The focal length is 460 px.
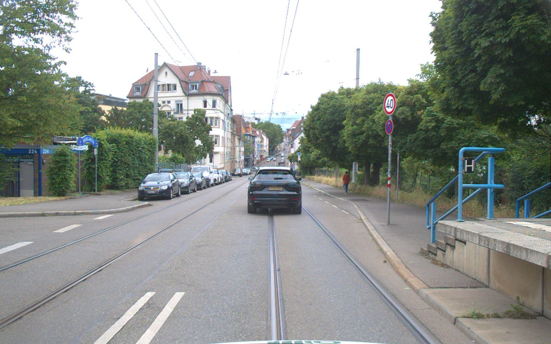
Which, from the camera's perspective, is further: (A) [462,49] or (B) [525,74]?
(A) [462,49]

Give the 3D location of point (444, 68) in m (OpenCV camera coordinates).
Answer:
(3.79, -2.20, 10.68)

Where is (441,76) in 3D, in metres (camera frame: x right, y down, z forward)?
(3.72, -2.03, 10.66)

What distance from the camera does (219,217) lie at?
50.6 ft

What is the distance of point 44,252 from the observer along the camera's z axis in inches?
352

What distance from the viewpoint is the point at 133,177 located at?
31978mm

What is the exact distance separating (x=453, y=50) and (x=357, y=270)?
543cm

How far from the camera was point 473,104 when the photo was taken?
34.3 feet

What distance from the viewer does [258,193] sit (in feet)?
52.1

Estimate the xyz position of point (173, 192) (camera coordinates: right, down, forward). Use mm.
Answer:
(-5904, 1219, 25721)

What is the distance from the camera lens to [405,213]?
16731 millimetres

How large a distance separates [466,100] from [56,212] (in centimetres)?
1259

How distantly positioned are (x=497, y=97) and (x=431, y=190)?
44.3 feet

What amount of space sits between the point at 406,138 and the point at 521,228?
44.2 ft

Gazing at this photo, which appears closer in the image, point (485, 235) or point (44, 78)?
point (485, 235)

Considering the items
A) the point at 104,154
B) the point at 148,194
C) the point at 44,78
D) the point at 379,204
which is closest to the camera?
the point at 44,78

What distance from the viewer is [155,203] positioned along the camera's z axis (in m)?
22.5

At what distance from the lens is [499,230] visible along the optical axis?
201 inches

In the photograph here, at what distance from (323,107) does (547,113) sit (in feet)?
59.5

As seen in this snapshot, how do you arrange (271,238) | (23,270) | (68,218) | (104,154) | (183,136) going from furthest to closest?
(183,136) > (104,154) > (68,218) > (271,238) > (23,270)

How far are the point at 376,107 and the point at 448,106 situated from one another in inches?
472

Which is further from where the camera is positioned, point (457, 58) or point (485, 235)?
point (457, 58)

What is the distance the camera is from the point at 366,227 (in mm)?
13460
